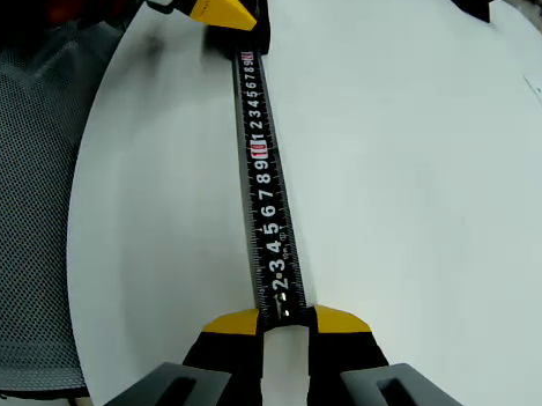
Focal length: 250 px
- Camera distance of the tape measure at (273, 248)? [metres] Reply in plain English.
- The depth of the tape measure at (273, 248) is 0.121 metres.
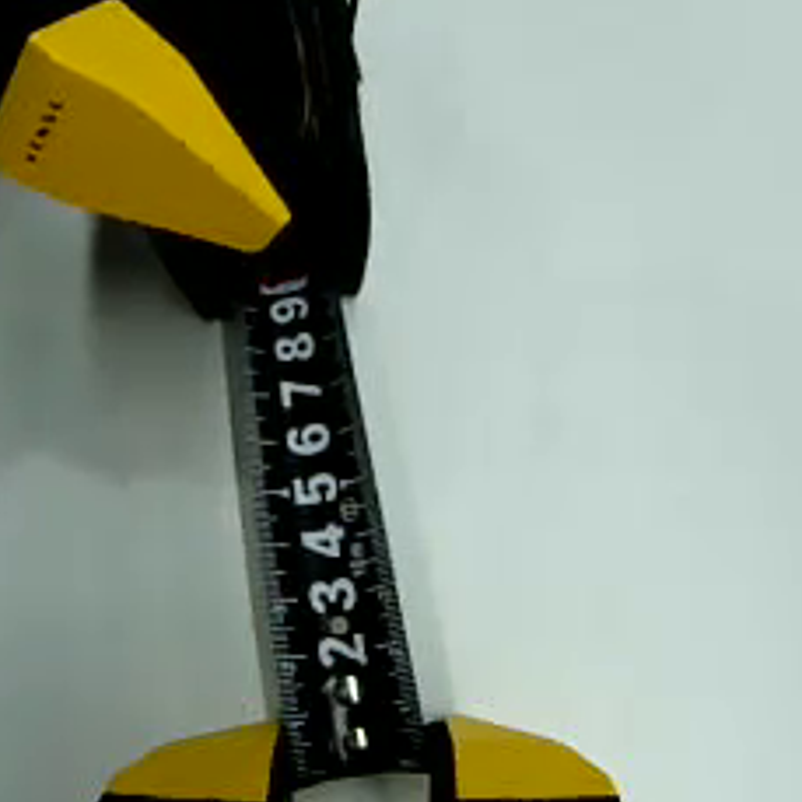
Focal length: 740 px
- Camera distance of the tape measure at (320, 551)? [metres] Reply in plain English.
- The depth of the tape measure at (320, 551) is 0.121 metres.
